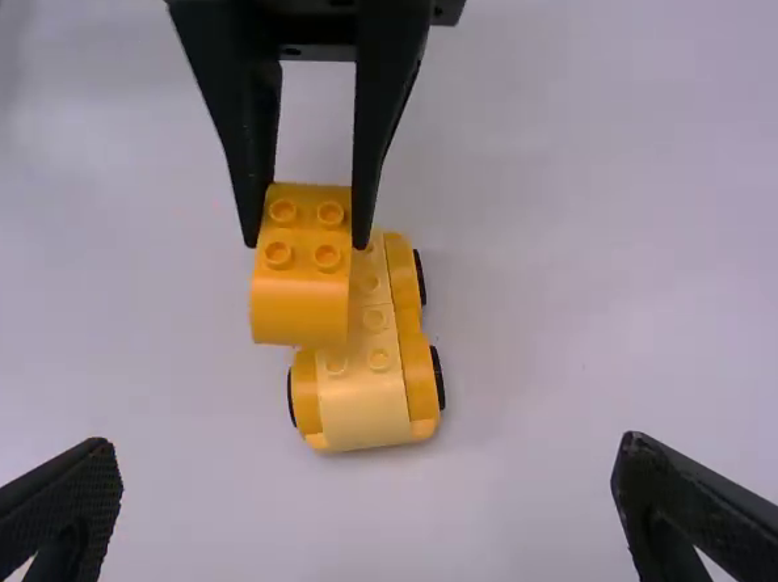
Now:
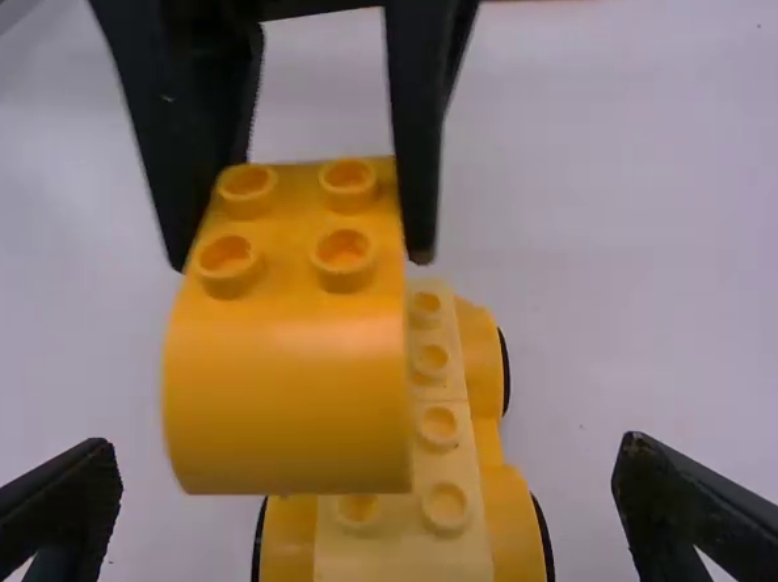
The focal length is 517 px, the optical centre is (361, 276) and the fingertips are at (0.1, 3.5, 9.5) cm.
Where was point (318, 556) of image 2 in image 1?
[319, 389]
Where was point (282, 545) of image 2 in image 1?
[301, 384]
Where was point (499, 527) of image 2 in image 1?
[409, 366]
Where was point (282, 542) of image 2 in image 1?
[301, 382]
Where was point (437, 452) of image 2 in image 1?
[374, 333]
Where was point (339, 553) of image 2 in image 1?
[329, 387]
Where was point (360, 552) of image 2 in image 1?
[339, 386]
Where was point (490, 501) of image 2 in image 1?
[404, 354]
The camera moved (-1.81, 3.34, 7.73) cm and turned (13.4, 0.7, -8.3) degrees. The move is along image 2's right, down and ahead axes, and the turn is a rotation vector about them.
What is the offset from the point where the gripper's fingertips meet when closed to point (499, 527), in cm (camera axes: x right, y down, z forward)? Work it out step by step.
Same point in image 1: (409, 366)
Lens distortion: small
With the camera's turn undone = (409, 366) rotated by (-13.4, -0.7, 8.3) degrees = (382, 504)
Shift in x = 382 - 499 = -117 px
Pixels from centre = 382 - 361 = 21 px
Depth = (focal length * move right - pixels from centre * move ahead) / shift = (517 * (-1.81) - 21 * 7.73) / (-117) = (-935.77 - 162.33) / (-117) = -1098.1 / (-117) = 9.4 cm
Right of the camera = (x - centre x) * depth / focal length = (499 - 361) * 9.4 / 517 = 2.5 cm
Down from the camera = (y - centre y) * depth / focal length = (527 - 276) * 9.4 / 517 = 4.6 cm
Offset = (right, down, depth) - fingertips = (2.5, 4.6, 9.4) - (0.1, 3.5, 9.5) = (2.4, 1.1, -0.1) cm
Would the fingertips close on that exact spot? maybe
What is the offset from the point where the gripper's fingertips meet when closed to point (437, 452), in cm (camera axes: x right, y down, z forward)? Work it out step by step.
Same point in image 1: (374, 333)
Lens distortion: small
With the camera's turn undone = (374, 333) rotated by (-13.4, -0.7, 8.3) degrees = (350, 461)
Shift in x = 350 - 437 = -87 px
Pixels from centre = 350 - 361 = -11 px
Depth = (focal length * move right - pixels from centre * move ahead) / shift = (517 * (-1.81) - (-11) * 7.73) / (-87) = (-935.77 - (-85.03)) / (-87) = -850.74 / (-87) = 9.8 cm
Right of the camera = (x - centre x) * depth / focal length = (437 - 361) * 9.8 / 517 = 1.4 cm
Down from the camera = (y - centre y) * depth / focal length = (452 - 276) * 9.8 / 517 = 3.3 cm
Offset = (right, down, depth) - fingertips = (1.4, 3.3, 9.8) - (0.1, 3.5, 9.5) = (1.3, -0.2, 0.3) cm
Would the fingertips close on that exact spot? yes
